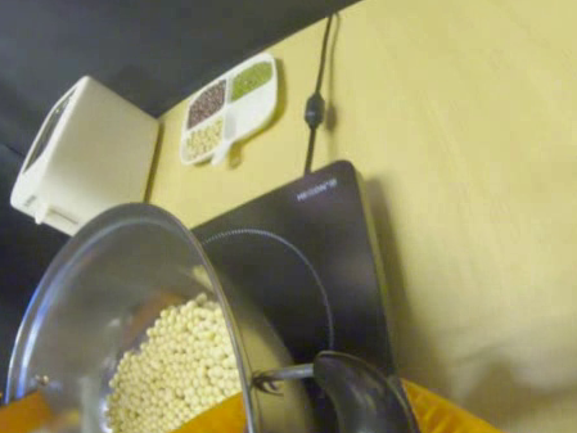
### For this photo, is the spot at pixel [386, 75] or the spot at pixel [347, 163] closer to the camera?
(a) the spot at pixel [386, 75] (b) the spot at pixel [347, 163]
(b) the spot at pixel [347, 163]

### Can you tell how far the spot at pixel [537, 55] is from the camera?
(a) 47 cm (b) 30 cm
(b) 30 cm

### Distance of the spot at pixel [467, 126] from the lens?
(a) 22 cm (b) 32 cm
(b) 32 cm

### Measure the spot at pixel [347, 163] to the spot at pixel [537, 55], straight line.
(a) 44 cm (b) 22 cm
(b) 22 cm

### What's the distance from my viewpoint to the spot at pixel [467, 143]?
(a) 31 cm (b) 48 cm (c) 20 cm (d) 75 cm
(a) 31 cm

### What's the z-distance of the spot at pixel [336, 210] from the camera?
(a) 13 cm (b) 63 cm (c) 29 cm
(c) 29 cm

### Find the distance between the spot at pixel [303, 202] and the camera.
(a) 47 cm (b) 31 cm (c) 105 cm (d) 70 cm
(b) 31 cm

